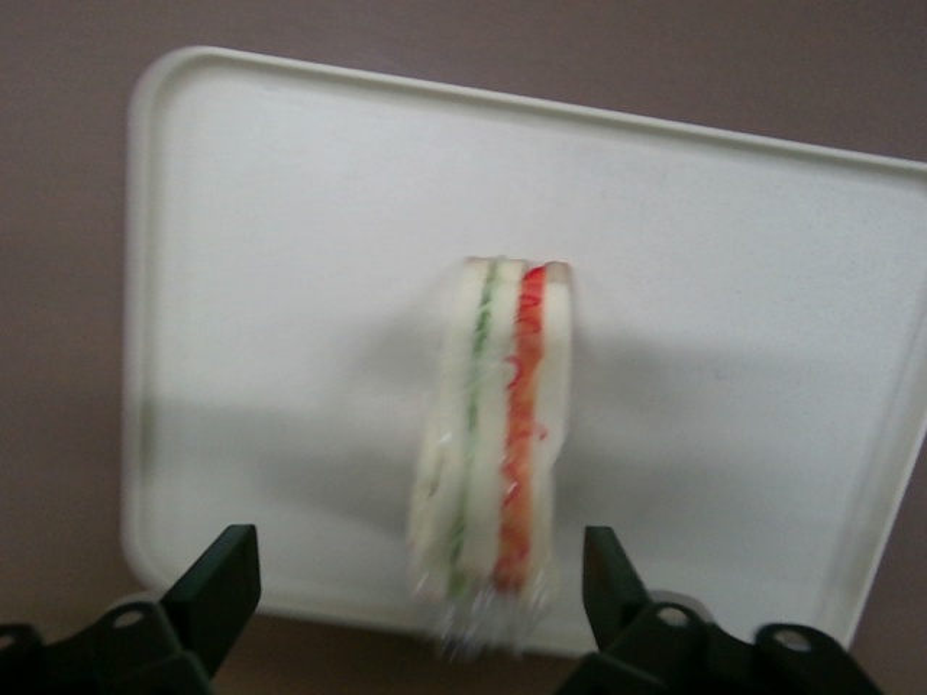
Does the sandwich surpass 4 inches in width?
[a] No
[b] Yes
a
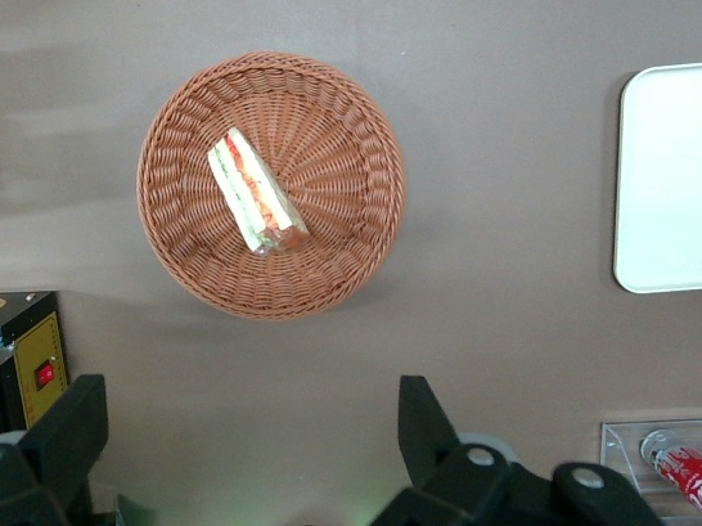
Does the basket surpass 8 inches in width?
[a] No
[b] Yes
b
